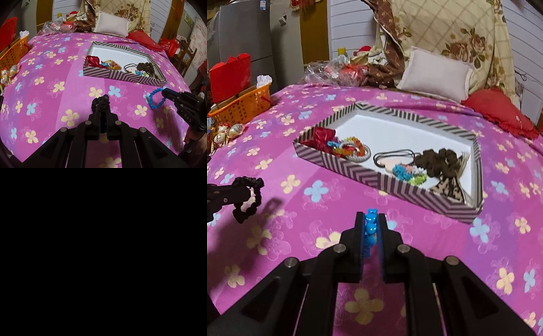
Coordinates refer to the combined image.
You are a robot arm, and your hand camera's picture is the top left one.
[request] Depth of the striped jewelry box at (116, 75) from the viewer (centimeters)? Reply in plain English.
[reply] Looking through the camera, the striped jewelry box at (116, 75) is about 23.4 cm away.
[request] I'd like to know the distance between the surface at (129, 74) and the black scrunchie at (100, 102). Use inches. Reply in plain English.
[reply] Going straight from the surface at (129, 74) to the black scrunchie at (100, 102) covers 6.1 in.
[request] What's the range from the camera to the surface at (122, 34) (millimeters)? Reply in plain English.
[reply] Relative to the camera, the surface at (122, 34) sits at a depth of 742 mm.
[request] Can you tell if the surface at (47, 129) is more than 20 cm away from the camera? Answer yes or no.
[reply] No.
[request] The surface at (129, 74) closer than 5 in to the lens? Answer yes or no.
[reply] No.
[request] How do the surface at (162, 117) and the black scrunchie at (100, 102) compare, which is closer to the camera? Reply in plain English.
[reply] In the comparison between the surface at (162, 117) and the black scrunchie at (100, 102), the closer to the camera is the black scrunchie at (100, 102).
